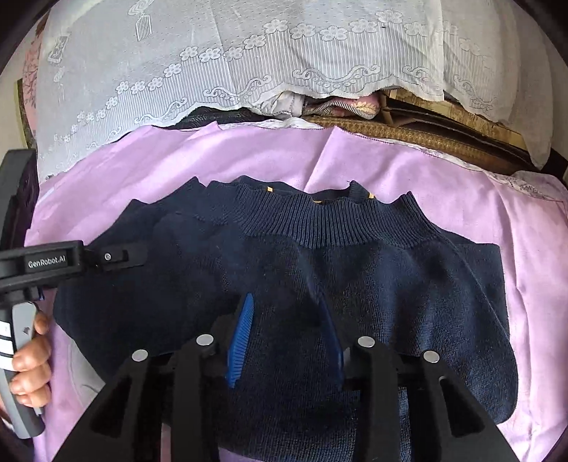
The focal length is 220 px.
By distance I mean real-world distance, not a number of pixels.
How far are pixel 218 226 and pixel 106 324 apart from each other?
0.366ft

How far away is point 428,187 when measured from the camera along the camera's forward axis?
21.6cm

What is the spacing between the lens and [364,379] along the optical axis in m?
0.06

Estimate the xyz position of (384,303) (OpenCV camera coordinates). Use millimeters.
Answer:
(59, 42, 116)

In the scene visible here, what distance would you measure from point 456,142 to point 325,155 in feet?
1.16

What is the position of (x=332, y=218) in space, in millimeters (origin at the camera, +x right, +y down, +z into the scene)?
(39, -10, 179)

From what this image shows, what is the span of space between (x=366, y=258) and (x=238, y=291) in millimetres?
84

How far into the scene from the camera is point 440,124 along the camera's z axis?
0.35 meters

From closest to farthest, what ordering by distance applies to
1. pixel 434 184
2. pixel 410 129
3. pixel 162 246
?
pixel 162 246, pixel 434 184, pixel 410 129

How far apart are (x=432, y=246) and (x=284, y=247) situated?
11.8 cm

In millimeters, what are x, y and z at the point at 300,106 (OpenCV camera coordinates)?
(35, -271, 432)

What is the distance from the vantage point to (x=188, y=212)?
0.18 metres

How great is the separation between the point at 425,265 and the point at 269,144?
0.26m

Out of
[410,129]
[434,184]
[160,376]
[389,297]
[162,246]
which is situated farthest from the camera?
[410,129]

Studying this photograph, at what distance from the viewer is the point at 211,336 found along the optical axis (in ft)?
0.25

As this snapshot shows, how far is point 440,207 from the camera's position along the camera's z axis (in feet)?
0.65

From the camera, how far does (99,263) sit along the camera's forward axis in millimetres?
111

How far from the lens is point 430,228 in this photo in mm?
164

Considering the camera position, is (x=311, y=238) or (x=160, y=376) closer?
(x=160, y=376)

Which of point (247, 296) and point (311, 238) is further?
point (311, 238)

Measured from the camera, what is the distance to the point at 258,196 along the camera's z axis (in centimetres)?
19.7

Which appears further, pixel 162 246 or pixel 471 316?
pixel 162 246

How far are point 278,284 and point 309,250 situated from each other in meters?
0.04
